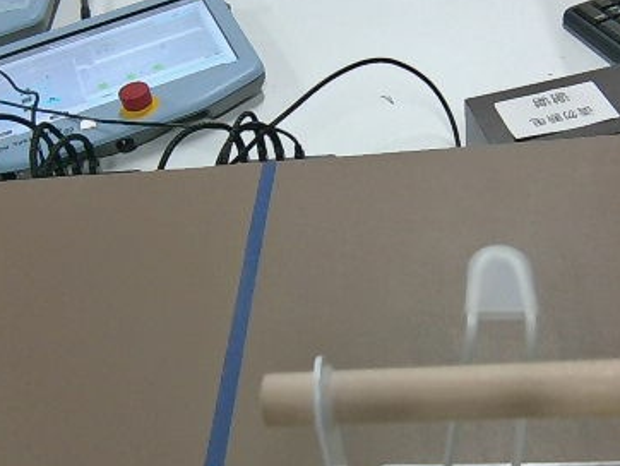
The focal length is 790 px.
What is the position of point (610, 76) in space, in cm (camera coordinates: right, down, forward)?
(23.3, -12.2, 60.8)

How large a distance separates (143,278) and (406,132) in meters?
0.316

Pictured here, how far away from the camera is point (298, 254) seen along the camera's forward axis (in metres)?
0.474

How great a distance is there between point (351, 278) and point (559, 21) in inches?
18.80

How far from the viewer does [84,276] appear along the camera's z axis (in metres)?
0.490

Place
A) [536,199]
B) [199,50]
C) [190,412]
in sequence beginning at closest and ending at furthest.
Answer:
1. [190,412]
2. [536,199]
3. [199,50]

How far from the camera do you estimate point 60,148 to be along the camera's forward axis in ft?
2.118

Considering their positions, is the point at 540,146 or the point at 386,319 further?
the point at 540,146

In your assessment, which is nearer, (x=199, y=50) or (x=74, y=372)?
(x=74, y=372)

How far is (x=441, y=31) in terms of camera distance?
2.675 feet

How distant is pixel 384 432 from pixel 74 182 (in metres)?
0.298

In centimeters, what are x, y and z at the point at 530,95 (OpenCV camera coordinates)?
(16.9, -10.6, 60.6)

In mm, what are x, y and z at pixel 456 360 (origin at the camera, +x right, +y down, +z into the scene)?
(75, 65, 402)

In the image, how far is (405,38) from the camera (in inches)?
32.19

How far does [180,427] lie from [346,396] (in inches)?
9.06

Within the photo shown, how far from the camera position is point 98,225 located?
52.2cm

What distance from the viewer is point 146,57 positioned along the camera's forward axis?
809mm

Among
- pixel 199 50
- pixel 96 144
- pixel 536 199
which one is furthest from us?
pixel 199 50

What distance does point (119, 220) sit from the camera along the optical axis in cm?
52.3

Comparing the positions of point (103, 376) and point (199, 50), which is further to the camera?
point (199, 50)

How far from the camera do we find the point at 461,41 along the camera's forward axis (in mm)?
797

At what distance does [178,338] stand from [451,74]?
1.430 feet

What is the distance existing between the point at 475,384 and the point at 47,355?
12.74 inches
